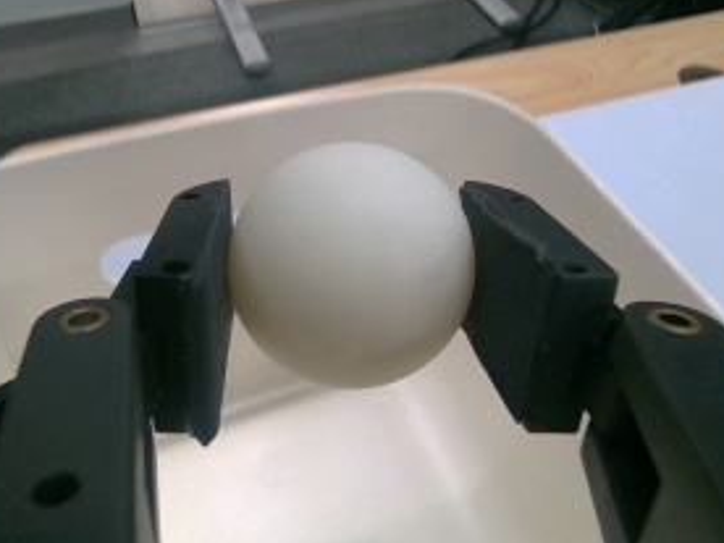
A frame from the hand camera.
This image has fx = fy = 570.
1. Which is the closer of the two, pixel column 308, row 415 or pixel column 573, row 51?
Pixel column 308, row 415, I think.
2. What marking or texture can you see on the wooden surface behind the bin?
It has a light brown wood grain.
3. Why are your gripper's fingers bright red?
My gripper's fingers aren't red; they are black or dark grey.
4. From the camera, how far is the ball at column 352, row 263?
Estimated at 0.094 m.
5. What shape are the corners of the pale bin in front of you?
The visible corners of the bin are rounded.
